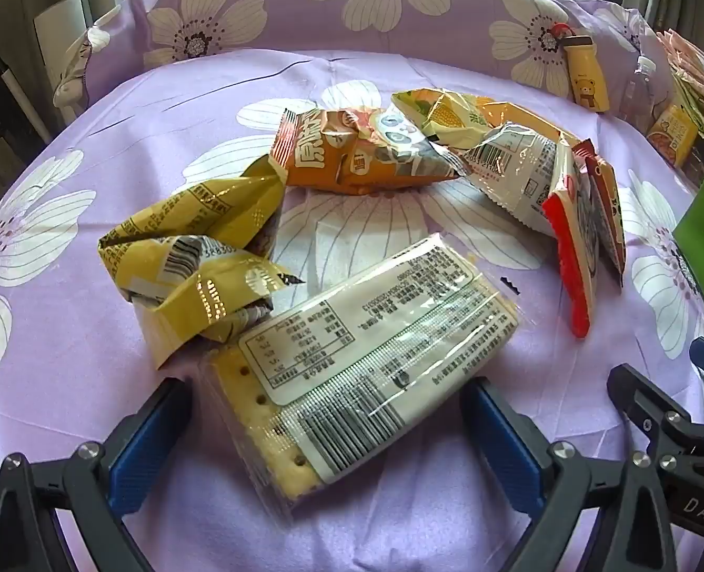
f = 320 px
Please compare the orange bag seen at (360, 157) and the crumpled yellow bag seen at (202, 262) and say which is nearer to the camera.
crumpled yellow bag
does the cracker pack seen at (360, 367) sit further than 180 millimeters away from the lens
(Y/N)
N.
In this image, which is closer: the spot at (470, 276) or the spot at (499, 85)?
spot at (470, 276)
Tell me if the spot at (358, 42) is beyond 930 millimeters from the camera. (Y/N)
N.
